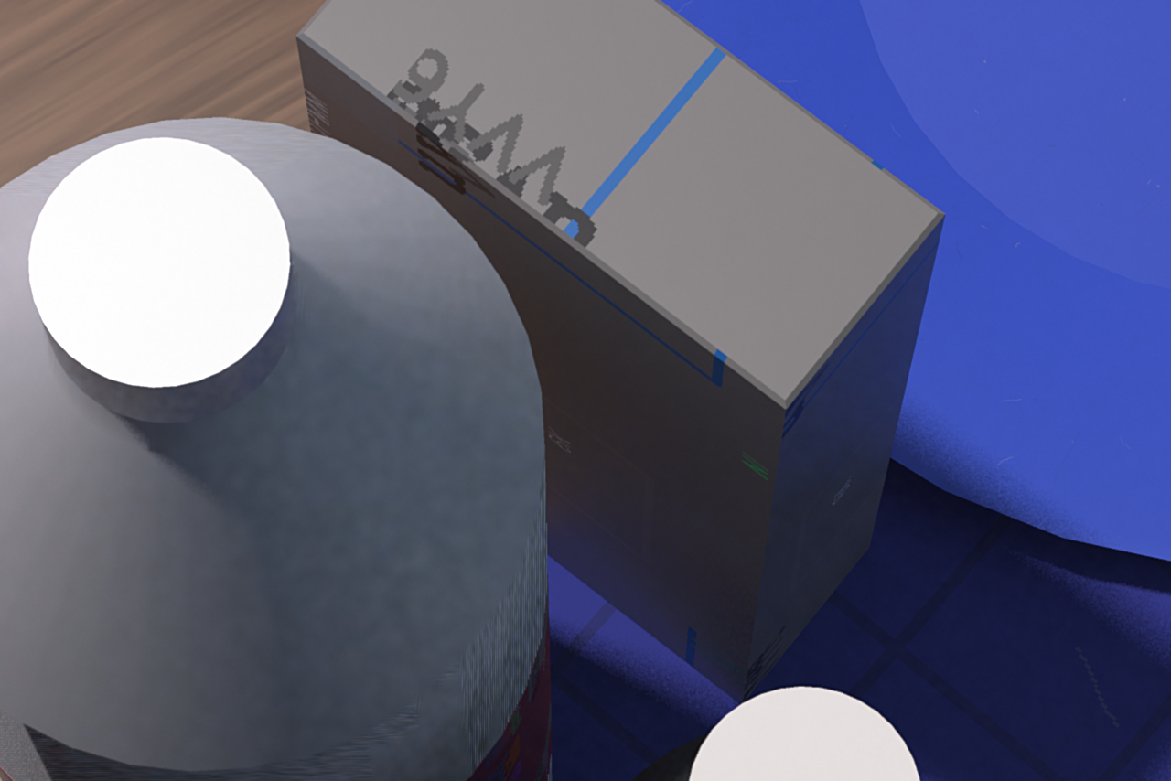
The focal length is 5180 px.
> Compute the depth of the box at (660, 292) in camera coordinates. No need to be exact.
about 72 centimeters
> The surface at (911, 375) vs the bottle at (263, 472): is the first one nearer the camera? (Y/N)
N
> Find out if the surface at (966, 242) is farther than 50 centimeters from the camera
(Y/N)
Y
> Would you say the surface at (104, 170) or the surface at (968, 677) is farther from the camera?
the surface at (968, 677)
> Compute the depth of the surface at (81, 50) in camera coordinates. No need to be exact.
about 93 centimeters
> Estimate depth: the surface at (693, 625). No need to be exact.
about 87 centimeters
